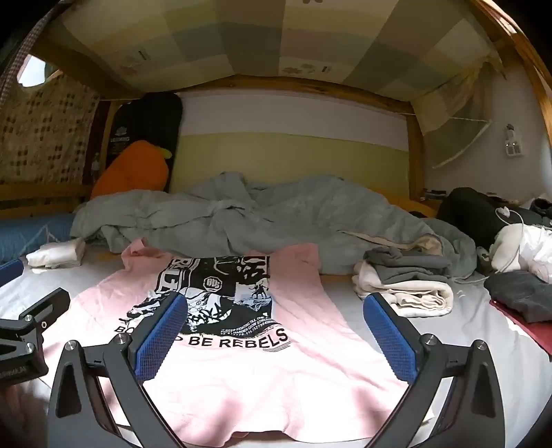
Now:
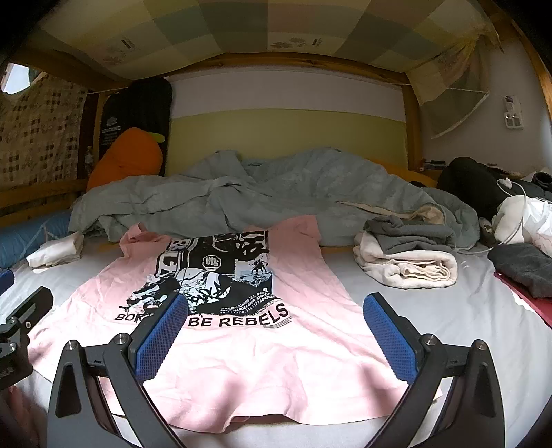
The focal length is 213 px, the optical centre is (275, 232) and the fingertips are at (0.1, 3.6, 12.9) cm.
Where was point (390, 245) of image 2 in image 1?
[388, 276]
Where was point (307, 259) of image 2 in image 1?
[307, 287]
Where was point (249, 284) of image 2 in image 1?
[249, 308]
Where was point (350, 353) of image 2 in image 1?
[346, 378]
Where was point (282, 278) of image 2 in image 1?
[281, 304]
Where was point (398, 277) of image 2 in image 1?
[395, 306]
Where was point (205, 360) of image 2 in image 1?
[206, 378]
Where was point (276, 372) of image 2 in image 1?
[275, 392]
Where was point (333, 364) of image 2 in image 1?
[331, 387]
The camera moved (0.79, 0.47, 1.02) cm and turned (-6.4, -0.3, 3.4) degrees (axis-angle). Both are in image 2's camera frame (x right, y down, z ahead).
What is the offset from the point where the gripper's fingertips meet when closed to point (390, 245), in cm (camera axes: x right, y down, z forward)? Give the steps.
Same point in image 1: (388, 276)
Lens distortion: too large to triangulate
Depth by eye ≈ 31.4 cm
Right of the camera ≈ 19.0 cm
Down from the camera ≈ 2.2 cm
From the fingertips = (right, down, depth) - fingertips = (19.0, 2.2, 31.4) - (0.1, 3.6, 12.9) = (18.9, -1.4, 18.5) cm
Between the fingers? no
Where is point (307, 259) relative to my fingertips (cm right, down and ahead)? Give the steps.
Same point in image 1: (307, 287)
Lens distortion: small
Without the rotation = (307, 287) rotated by (6.4, 0.3, -3.4) degrees = (310, 260)
Parallax in x = 310 - 307 = 3 px, too small to triangulate
Depth by eye ≈ 39.1 cm
Right of the camera = (x - centre x) × depth / focal length = (307 - 275) × 39.1 / 213 = 5.9 cm
Down from the camera = (y - centre y) × depth / focal length = (259 - 232) × 39.1 / 213 = 5.0 cm
From the fingertips = (right, down, depth) - fingertips = (5.9, 5.0, 39.1) - (0.1, 3.6, 12.9) = (5.8, 1.4, 26.2) cm
Between the fingers? no
